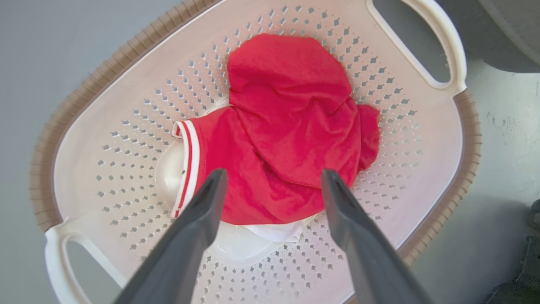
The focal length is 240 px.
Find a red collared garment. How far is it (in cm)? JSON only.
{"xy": [290, 136], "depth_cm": 22.4}
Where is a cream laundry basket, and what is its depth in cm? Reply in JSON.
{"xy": [116, 117], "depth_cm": 18.4}
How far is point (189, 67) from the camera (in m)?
0.207
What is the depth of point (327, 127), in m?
0.224
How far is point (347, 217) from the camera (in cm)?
7.9
